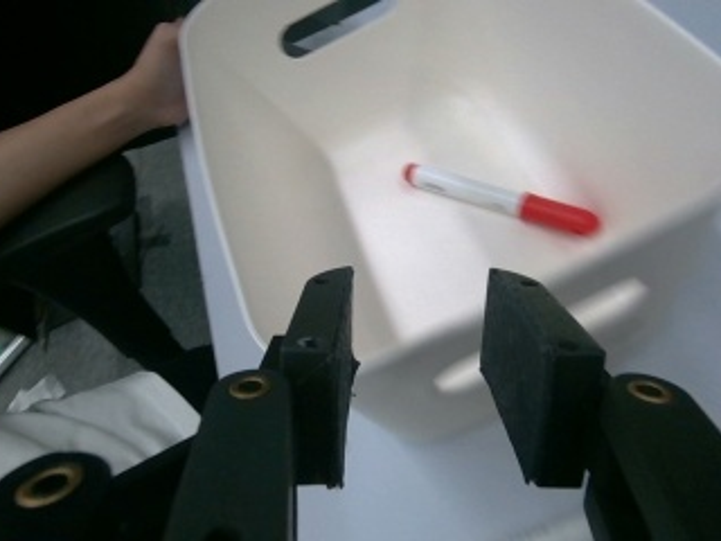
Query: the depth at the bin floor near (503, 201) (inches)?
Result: About 12.3 in
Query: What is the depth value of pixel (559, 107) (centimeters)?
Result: About 28.3 cm
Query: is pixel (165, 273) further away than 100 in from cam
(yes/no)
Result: No
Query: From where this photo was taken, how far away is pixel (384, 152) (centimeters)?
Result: About 37.8 cm
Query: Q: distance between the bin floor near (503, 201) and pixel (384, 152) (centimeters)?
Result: About 11.0 cm
